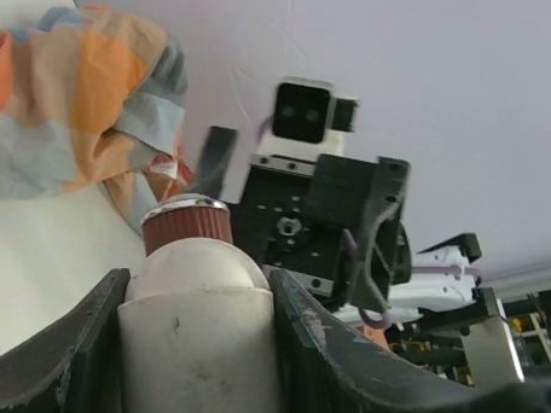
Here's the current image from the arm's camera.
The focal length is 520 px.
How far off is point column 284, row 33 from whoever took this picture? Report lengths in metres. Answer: About 0.756 m
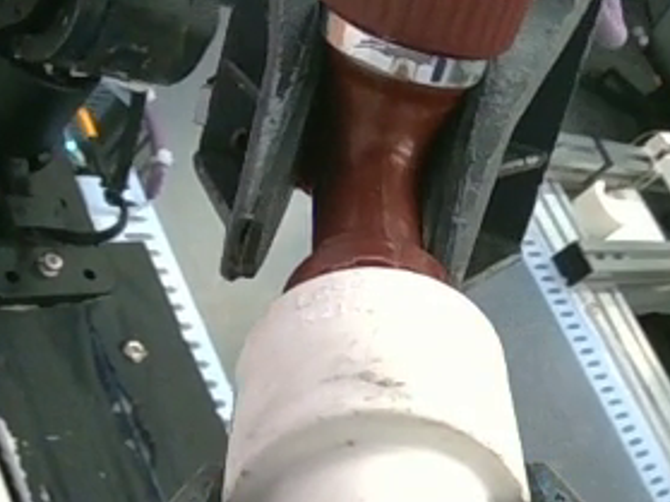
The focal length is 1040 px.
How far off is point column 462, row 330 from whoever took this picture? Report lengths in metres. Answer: About 0.123 m
